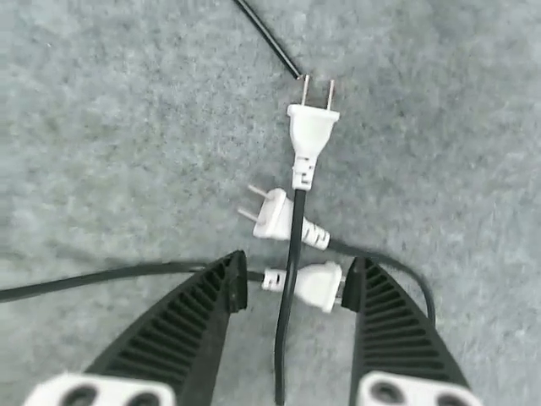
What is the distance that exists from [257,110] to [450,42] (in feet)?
0.347

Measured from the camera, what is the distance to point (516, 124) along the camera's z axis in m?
0.210

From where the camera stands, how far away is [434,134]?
0.203 metres

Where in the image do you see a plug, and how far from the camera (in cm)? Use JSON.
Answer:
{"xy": [320, 287], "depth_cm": 19.5}

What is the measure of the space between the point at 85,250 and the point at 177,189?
0.052m

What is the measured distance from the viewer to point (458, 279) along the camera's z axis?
22.2 centimetres

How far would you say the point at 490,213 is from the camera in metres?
0.218

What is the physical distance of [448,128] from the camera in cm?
20.4

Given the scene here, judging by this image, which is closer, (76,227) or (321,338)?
(76,227)

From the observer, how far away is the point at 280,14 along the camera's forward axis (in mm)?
179

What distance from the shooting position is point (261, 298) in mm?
203

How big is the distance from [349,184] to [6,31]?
17.1 centimetres

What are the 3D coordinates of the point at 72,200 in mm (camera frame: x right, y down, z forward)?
(-96, -1, 178)

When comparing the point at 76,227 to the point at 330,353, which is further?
the point at 330,353

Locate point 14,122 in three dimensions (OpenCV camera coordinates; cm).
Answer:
(-11.6, -3.6, 16.8)

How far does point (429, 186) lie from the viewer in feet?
0.682

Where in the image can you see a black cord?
(294, 249)

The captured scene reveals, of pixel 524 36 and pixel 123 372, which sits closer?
pixel 123 372

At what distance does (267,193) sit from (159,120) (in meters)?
0.062
